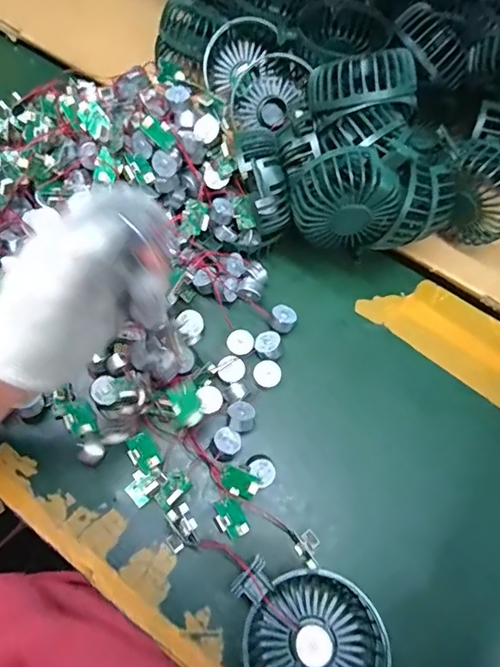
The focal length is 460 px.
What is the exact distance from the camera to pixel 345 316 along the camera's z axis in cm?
43.2

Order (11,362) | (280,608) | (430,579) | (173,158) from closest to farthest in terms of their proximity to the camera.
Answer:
(11,362) → (280,608) → (430,579) → (173,158)

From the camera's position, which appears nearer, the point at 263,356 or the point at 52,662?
the point at 52,662

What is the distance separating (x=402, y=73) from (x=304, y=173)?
0.115 m

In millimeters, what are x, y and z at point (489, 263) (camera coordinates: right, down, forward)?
(219, -64, 425)

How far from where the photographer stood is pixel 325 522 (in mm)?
364

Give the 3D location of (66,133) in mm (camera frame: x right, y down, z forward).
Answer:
(-163, -178, 407)

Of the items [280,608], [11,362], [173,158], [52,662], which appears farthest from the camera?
[173,158]

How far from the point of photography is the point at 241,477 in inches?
13.83

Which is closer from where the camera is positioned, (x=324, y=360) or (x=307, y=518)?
(x=307, y=518)

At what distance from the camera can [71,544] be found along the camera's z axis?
0.341 metres

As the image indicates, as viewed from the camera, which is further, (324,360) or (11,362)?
(324,360)

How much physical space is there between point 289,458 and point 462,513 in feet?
0.485

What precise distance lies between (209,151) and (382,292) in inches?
8.32

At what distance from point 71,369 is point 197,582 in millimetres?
192

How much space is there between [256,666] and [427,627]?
135 mm

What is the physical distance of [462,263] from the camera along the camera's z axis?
42.6cm

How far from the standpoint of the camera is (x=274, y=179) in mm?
370

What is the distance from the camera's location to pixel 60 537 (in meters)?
0.343

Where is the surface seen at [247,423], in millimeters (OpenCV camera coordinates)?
(-2, 73, 369)

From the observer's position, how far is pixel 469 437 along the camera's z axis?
1.309ft

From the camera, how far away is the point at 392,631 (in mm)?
337

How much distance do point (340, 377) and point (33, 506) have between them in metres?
0.275
